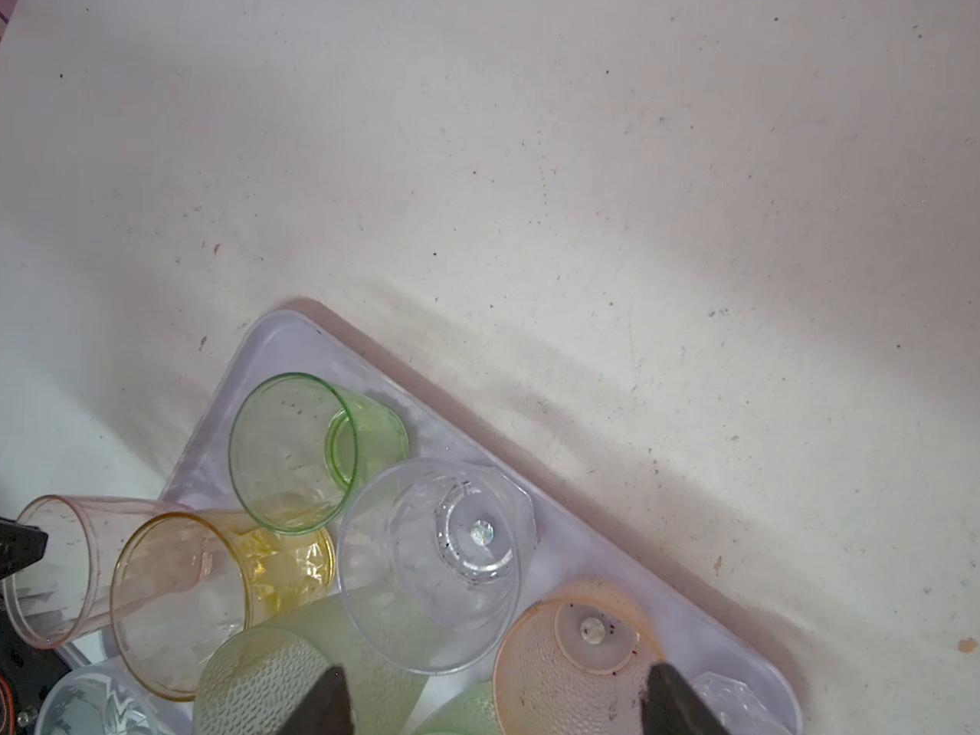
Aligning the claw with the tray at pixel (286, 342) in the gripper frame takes 14.3 cm left and 3.4 cm down.
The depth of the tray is 34.8 cm.
